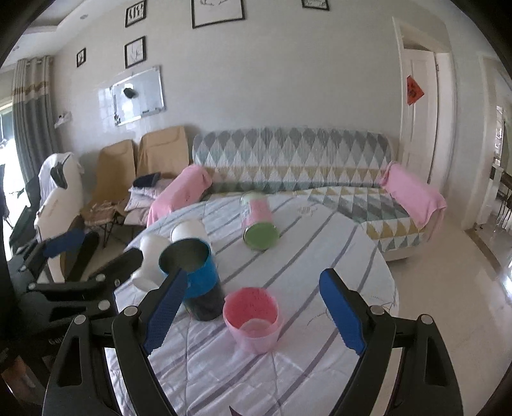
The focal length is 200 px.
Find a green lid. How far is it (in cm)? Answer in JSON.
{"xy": [260, 236], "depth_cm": 35.2}
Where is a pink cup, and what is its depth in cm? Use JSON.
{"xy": [251, 311], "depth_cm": 23.2}
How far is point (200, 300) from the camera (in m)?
0.22
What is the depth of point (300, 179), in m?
1.35
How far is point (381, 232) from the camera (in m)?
0.92
